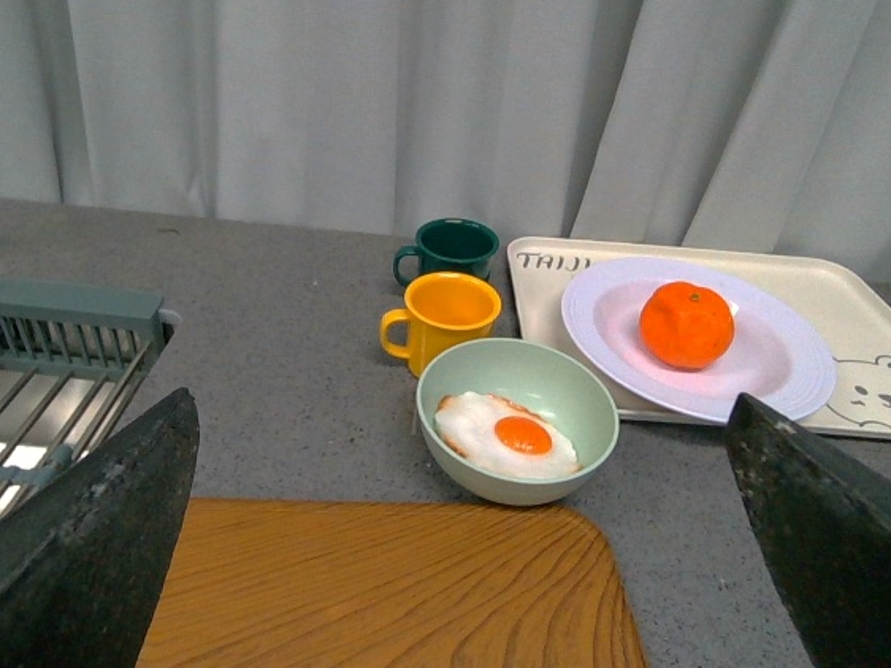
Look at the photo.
**What's the along-axis gap between the gripper tips and the yellow mug? Use a full sentence.**
The forward distance from the fingertips along the gripper's pointing direction to the yellow mug is 37.7 centimetres.

